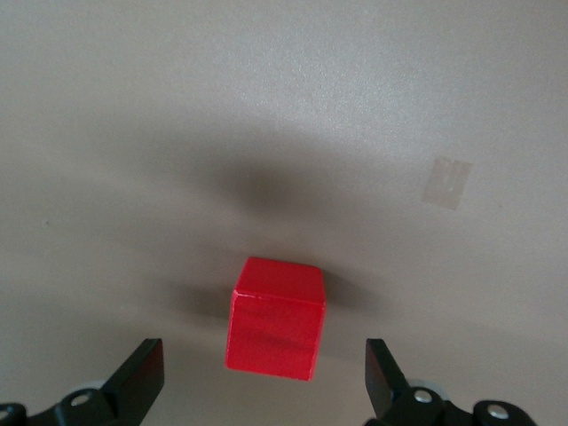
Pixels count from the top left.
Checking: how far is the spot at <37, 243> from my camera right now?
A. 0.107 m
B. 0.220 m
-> B
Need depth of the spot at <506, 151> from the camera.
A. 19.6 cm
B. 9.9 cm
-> A
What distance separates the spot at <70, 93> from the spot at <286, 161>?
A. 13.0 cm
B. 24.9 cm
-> A
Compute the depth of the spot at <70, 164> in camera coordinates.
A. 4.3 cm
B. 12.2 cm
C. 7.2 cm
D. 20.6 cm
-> D
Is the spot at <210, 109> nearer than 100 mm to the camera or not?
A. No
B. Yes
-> A
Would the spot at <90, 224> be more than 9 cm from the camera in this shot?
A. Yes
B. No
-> A
